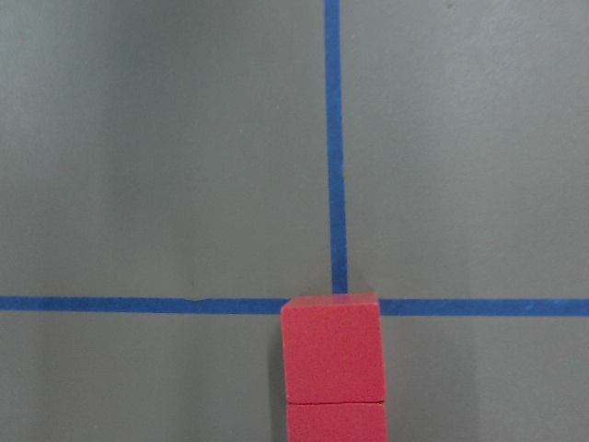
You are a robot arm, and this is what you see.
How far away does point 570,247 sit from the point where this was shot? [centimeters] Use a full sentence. Relative to the camera, point 570,247 sits at a depth of 24.7 centimeters.
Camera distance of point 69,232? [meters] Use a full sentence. Measured from the camera, point 69,232 is 0.304 meters away.
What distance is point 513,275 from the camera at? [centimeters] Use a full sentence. Point 513,275 appears at a camera distance of 25.1 centimeters.
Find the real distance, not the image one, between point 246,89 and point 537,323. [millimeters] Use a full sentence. Between point 246,89 and point 537,323, the distance is 234 millimeters.
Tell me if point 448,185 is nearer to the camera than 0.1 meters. nope
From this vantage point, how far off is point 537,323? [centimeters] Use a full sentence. The estimated depth of point 537,323 from the camera is 24.7 centimeters.
